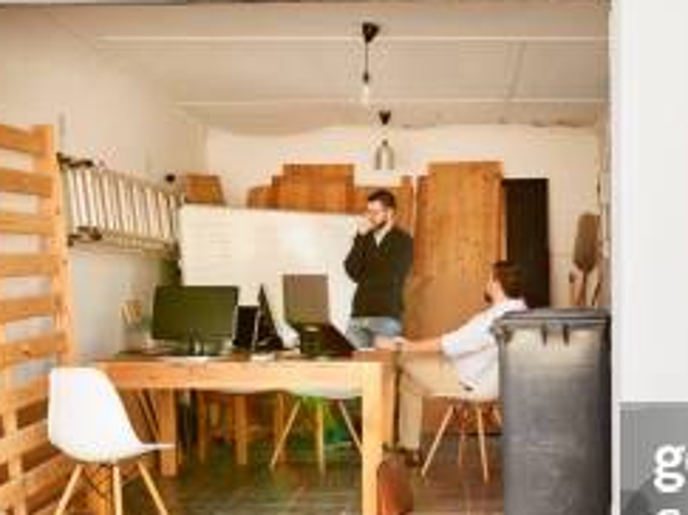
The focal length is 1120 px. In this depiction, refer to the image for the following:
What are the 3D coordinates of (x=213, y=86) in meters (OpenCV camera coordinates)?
(-1.02, -1.36, 9.22)

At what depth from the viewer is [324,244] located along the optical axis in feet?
32.8

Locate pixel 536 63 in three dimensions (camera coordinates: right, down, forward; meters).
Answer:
(1.44, -1.45, 8.33)

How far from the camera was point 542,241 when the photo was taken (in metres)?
10.4

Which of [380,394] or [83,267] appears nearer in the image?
[380,394]

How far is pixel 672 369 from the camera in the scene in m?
3.92

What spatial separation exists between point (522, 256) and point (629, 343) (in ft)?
21.3

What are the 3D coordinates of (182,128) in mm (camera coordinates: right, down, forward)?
(-1403, -1128, 10168)

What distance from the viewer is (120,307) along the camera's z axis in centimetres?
829

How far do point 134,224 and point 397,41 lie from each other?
2330mm

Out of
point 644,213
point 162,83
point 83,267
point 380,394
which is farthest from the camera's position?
point 162,83

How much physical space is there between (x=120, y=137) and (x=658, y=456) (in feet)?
18.5

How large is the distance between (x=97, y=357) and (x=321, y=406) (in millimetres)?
1518

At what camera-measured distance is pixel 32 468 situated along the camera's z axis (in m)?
5.89

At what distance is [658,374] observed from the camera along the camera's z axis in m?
3.92

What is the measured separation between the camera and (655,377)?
392 cm

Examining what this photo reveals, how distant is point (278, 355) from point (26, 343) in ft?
5.24

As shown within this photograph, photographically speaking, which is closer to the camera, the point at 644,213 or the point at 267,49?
the point at 644,213

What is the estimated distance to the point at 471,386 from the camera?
6.65m

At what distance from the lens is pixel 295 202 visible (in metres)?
10.7

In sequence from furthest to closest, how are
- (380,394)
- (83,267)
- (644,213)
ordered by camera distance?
(83,267)
(380,394)
(644,213)

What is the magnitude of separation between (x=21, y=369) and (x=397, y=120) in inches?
219

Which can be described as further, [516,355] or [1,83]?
[1,83]
